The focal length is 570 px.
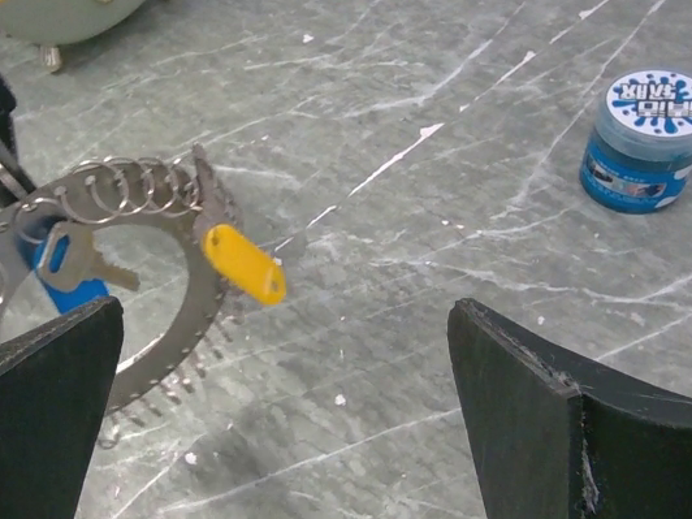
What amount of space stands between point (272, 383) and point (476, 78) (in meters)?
0.305

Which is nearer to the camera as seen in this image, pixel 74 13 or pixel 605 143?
pixel 605 143

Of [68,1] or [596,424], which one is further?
[68,1]

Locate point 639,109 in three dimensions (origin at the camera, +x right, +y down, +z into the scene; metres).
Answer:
(0.174, -0.089, 0.345)

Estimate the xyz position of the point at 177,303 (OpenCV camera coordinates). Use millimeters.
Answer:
(-119, 31, 392)

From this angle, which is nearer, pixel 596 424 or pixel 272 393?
pixel 596 424

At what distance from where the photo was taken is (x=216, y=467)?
32.7cm

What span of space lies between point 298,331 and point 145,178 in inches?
7.26

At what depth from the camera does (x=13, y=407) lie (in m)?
0.092

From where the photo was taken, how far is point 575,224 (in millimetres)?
388

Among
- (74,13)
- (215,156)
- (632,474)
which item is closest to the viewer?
(632,474)

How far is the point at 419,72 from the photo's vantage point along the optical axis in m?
0.494

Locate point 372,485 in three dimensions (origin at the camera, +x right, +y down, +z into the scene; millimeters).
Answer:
(14, 123, 312)

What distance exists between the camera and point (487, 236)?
0.392 meters

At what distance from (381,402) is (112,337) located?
0.224 m

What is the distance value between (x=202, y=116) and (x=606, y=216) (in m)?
0.340

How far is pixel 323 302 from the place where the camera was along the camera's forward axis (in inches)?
14.90

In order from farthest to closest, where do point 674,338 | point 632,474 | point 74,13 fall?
point 74,13
point 674,338
point 632,474

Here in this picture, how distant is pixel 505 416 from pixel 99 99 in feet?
1.773

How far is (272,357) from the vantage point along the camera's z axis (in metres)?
0.361

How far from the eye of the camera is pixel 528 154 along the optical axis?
0.427 meters

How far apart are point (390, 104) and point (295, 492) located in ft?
1.024

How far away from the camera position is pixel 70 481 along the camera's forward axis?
0.114 m
